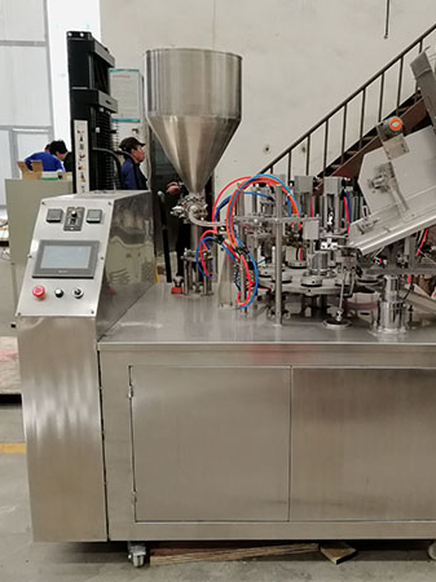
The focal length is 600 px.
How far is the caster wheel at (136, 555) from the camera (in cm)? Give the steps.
Endpoints: (137, 542), (137, 568)
Physical span ≈ 9.1 cm
Apparent span = 568 - 542 = 26 px
Distance = focal length * physical span / apparent span = 600 * 9.1 / 26 = 210.0 cm
